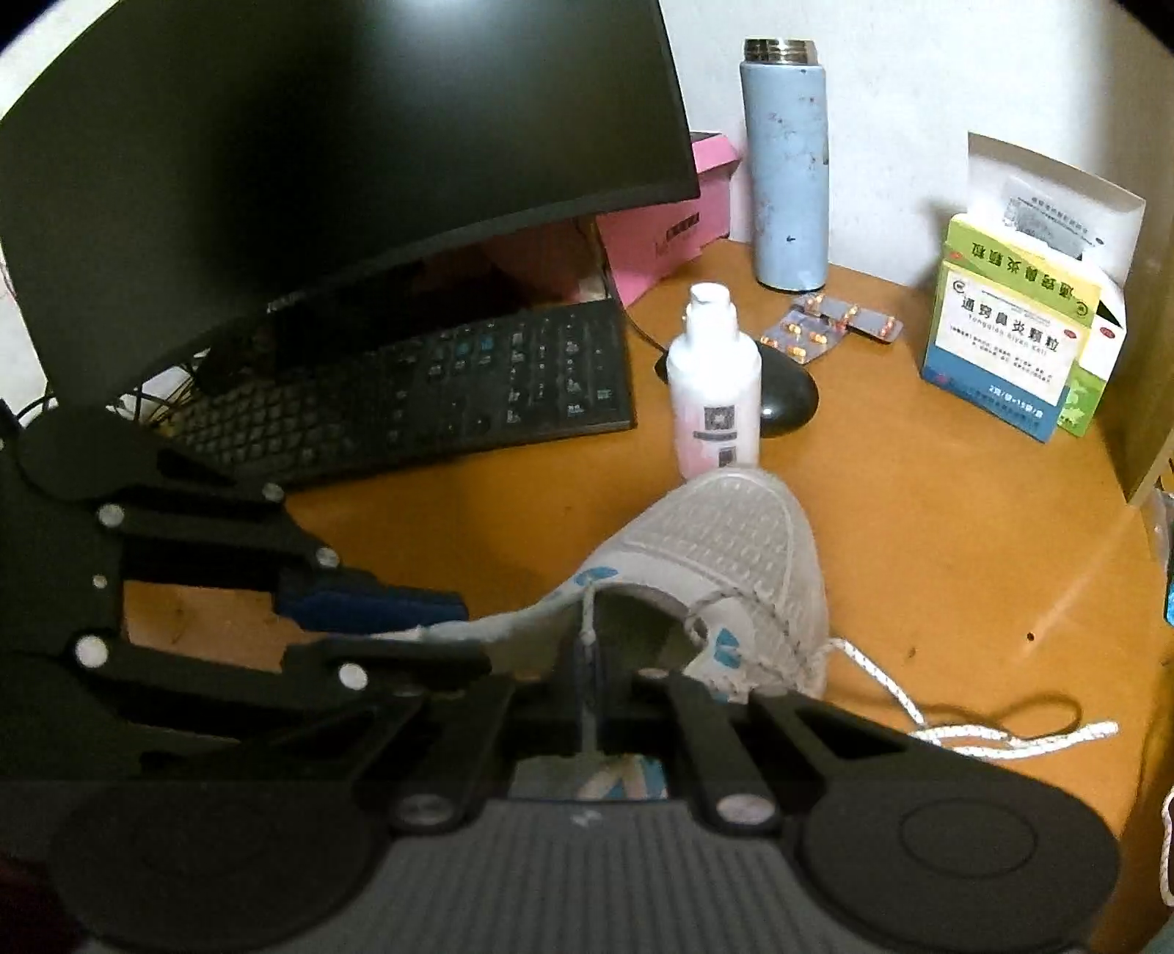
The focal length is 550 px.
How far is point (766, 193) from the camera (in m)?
0.348
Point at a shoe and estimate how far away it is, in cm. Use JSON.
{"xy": [734, 544], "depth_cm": 16.8}
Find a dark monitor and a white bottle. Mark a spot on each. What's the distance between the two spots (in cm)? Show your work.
Dark monitor: at (331, 147), depth ≈ 25.1 cm
White bottle: at (716, 382), depth ≈ 23.4 cm
Gap in the image plane ≈ 26.9 cm
Depth gap = 25.1 − 23.4 = 1.7 cm
Straight-line distance = √(gap in the image plane² + depth gap²) = √(26.9² + 1.7²) = 27.0 cm
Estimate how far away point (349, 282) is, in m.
0.307
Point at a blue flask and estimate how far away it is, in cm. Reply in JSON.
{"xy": [789, 162], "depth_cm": 31.6}
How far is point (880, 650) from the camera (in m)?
0.211
